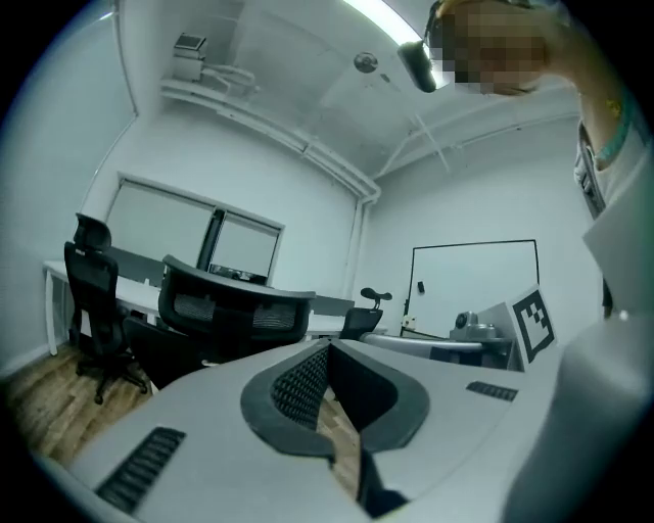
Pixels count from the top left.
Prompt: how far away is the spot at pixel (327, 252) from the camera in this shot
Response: 2.12 m

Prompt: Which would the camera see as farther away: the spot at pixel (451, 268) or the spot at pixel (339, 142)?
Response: the spot at pixel (339, 142)

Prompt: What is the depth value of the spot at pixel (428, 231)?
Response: 1.73 m

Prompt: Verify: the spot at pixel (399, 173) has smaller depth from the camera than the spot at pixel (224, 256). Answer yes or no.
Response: no

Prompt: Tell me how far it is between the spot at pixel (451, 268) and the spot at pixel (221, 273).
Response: 2.30 m

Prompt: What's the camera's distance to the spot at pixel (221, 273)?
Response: 1.53 m

